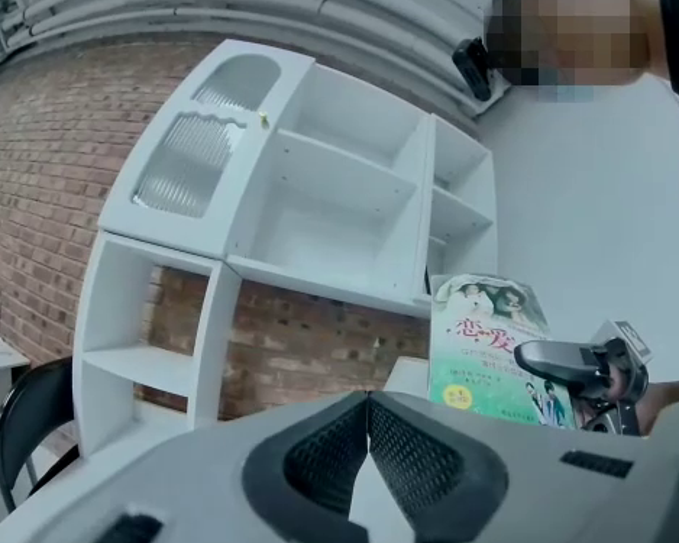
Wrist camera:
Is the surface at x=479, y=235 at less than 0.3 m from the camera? nope
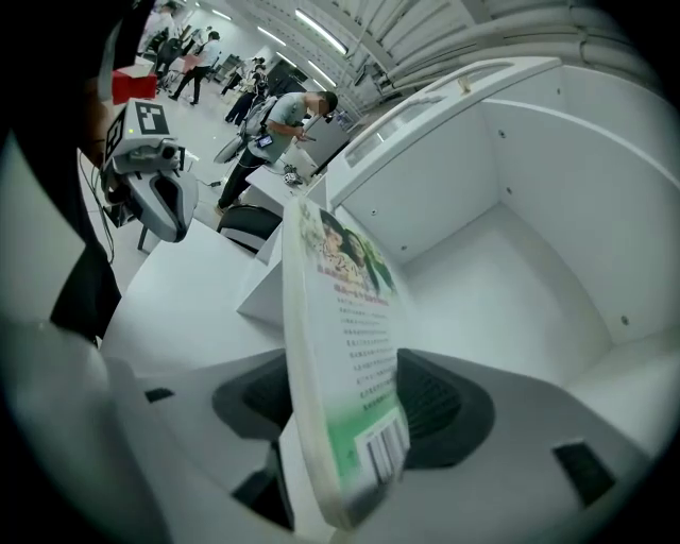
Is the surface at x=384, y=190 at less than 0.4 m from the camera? yep
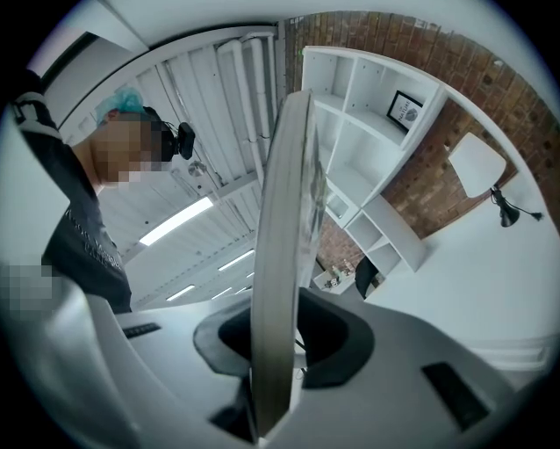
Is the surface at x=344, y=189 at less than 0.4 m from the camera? nope
